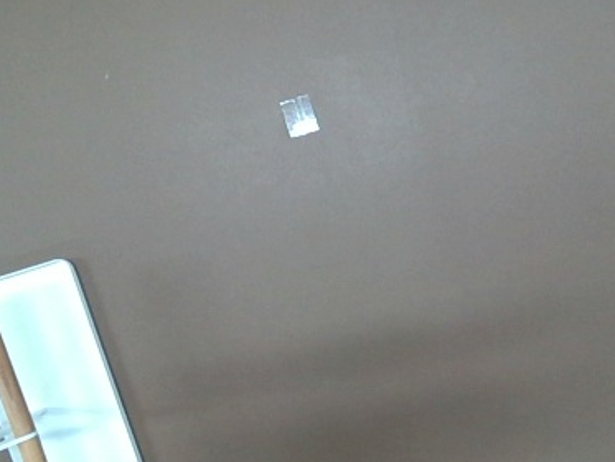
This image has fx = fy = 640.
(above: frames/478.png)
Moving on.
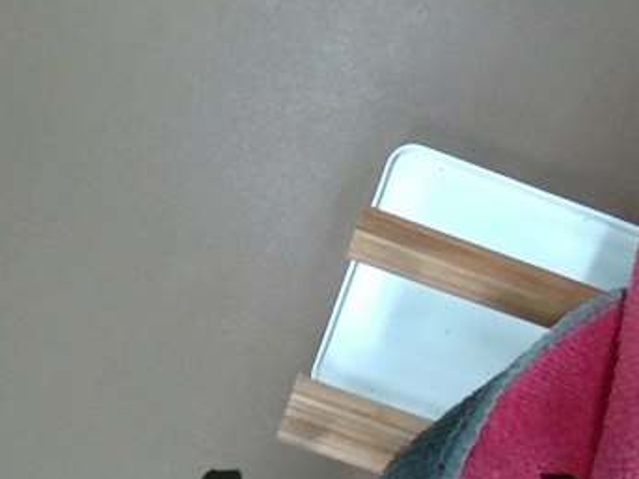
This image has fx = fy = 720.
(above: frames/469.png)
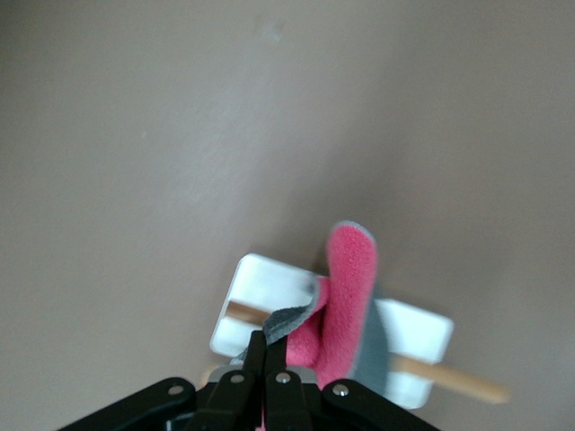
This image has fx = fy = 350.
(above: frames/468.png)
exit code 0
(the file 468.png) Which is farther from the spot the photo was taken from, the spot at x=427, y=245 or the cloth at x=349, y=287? Measured from the camera, the farther of the spot at x=427, y=245 and the cloth at x=349, y=287 is the spot at x=427, y=245.
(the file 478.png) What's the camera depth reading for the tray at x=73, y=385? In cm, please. The image puts the tray at x=73, y=385 at a depth of 54.1 cm.
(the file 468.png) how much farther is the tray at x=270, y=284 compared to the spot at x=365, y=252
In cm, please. How much farther the tray at x=270, y=284 is than the spot at x=365, y=252 from the camera: 12.2 cm.
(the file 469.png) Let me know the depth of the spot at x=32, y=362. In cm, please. From the lens, the spot at x=32, y=362 is about 29.8 cm away.
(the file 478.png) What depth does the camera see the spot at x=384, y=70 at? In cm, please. The spot at x=384, y=70 sits 52.3 cm from the camera.
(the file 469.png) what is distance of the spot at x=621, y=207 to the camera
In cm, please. The distance from the camera to the spot at x=621, y=207 comes out to 26.9 cm.
